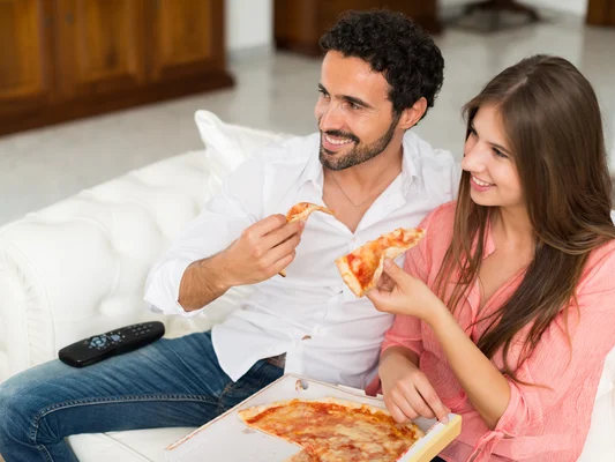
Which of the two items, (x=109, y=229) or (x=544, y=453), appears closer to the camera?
(x=544, y=453)

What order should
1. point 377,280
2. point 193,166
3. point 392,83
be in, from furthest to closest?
1. point 193,166
2. point 392,83
3. point 377,280

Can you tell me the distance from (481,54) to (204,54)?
221 cm

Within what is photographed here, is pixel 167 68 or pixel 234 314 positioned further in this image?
pixel 167 68

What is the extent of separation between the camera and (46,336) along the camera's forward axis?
2.13m

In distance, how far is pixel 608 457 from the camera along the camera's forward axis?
71.7 inches

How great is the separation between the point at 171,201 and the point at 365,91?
64 centimetres

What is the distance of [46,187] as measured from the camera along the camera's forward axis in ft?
14.5

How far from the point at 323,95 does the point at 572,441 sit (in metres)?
0.88

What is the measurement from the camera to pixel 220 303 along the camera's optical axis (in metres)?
2.37

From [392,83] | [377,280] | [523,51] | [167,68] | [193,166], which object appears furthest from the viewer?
[523,51]

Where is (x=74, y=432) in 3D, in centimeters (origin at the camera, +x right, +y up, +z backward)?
(-49, -42, -197)

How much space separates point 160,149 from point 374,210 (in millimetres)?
3055

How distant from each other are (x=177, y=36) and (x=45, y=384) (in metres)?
4.04

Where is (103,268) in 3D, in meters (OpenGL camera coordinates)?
(-0.47, -0.09, -2.17)

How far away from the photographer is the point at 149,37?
5.53 metres

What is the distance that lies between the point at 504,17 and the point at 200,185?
240 inches

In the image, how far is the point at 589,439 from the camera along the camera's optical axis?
1.84 metres

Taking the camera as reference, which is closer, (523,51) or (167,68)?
(167,68)

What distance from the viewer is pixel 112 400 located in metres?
1.98

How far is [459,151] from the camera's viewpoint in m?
5.03

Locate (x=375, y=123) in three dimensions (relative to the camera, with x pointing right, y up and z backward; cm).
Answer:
(15, 23, -203)

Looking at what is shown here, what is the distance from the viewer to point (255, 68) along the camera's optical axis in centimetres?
643
